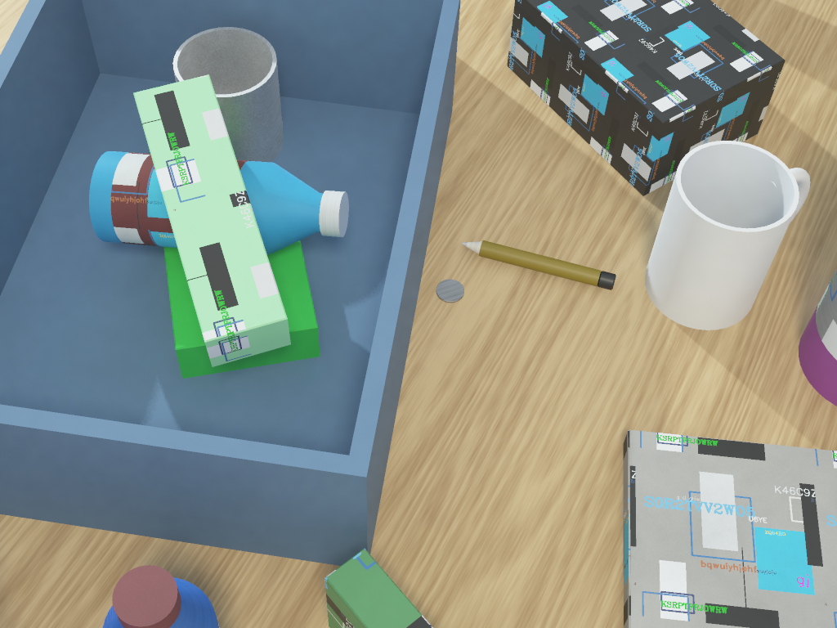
- is the marker located at [543, 263] nearer to camera compared to the box located at [212, 222]
Write 1 for yes and 0 for no.
- 0
- Need to know the nearer one: point [423, 234] or point [806, 576]. Use a full sentence.
- Measured from the camera, the closer of point [423, 234] and point [806, 576] is point [806, 576].
- What's the camera depth reading for point [627, 441] (millimetres)? Use a full sentence.
- In this image, the depth of point [627, 441] is roughly 749 millimeters.
- Ranking point [464, 96] and point [31, 6] by distance from the camera, which comes out farther? Use a full sentence.
- Measured from the camera, the farther of point [464, 96] and point [31, 6] is point [464, 96].
